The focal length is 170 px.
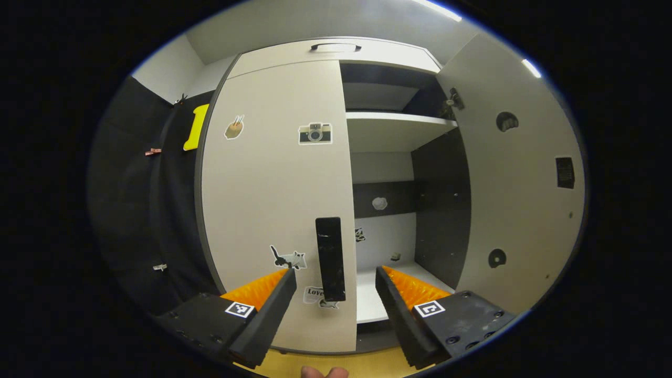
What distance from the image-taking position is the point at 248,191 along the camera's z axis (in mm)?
228

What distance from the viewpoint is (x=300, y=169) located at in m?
0.232

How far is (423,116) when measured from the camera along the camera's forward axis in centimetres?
26.7

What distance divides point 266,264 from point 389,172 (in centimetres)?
50.0

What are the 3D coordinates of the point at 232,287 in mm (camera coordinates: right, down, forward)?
(-189, 202, 222)

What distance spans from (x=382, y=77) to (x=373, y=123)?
7.25 inches

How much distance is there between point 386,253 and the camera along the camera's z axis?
1.843 ft

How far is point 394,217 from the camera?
0.568 metres

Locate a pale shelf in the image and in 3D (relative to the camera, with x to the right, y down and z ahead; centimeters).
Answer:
(399, 131), at (14.4, -15.1, 32.9)

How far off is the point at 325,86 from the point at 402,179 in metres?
0.452

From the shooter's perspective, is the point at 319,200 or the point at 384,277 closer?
the point at 384,277

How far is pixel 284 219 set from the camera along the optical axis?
0.751 ft

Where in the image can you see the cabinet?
(336, 52)

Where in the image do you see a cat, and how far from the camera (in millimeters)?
[289,258], 228 millimeters

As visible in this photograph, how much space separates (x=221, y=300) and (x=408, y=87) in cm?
57.8

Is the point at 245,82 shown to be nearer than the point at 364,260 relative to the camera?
Yes

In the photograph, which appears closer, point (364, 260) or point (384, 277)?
point (384, 277)

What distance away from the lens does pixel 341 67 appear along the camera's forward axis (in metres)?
0.270

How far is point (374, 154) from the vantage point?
56.2 centimetres

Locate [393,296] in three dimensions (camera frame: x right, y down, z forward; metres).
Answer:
(0.040, 0.080, 0.088)
